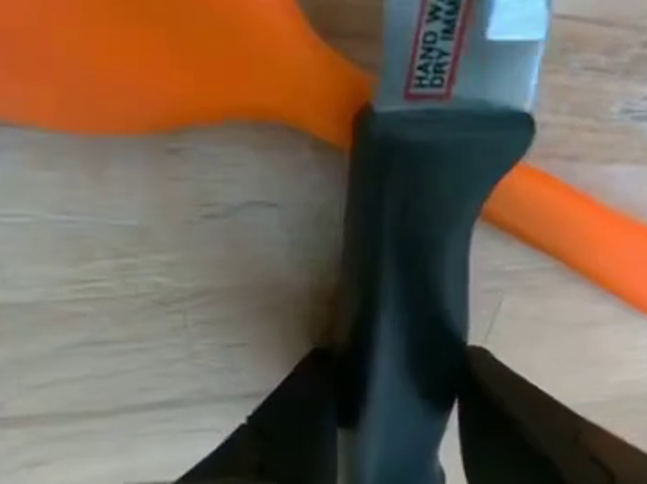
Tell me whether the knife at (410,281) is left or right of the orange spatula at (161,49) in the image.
right
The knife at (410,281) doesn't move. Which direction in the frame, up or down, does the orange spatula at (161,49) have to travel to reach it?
down
